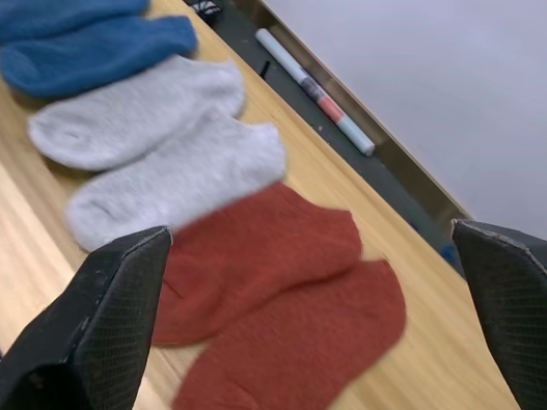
[request] If you flipped this picture across its vertical axis, on which side of the blue sock near <72, 63> would the brick red sock near <270, 243> be: right or left?
[reply] Left.
[request] Seen from the reverse side of a transparent slide of this photo, which side of the grey sock near <102, 129> is the brick red sock near <270, 243> on: left or right?
[reply] Left.
[request] If this photo were printed across a two-page spread, which page would the blue sock near <72, 63> be on, left or right?
[reply] Left.
